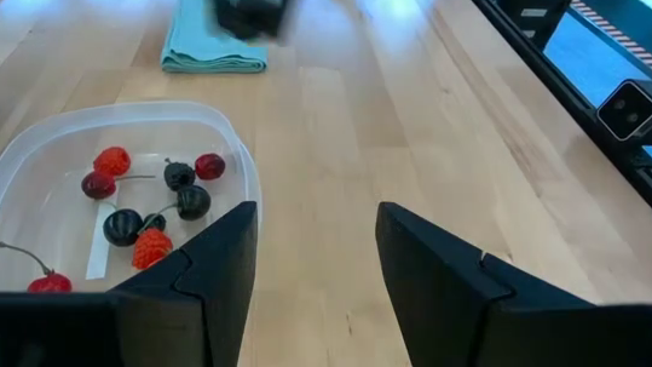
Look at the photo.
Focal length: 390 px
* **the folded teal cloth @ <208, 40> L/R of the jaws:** left
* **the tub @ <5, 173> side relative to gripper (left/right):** left
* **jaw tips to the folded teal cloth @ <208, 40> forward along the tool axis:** 0.366 metres
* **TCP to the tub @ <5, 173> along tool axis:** 0.140 metres
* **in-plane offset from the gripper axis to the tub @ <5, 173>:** left by 0.193 metres, down by 0.045 metres
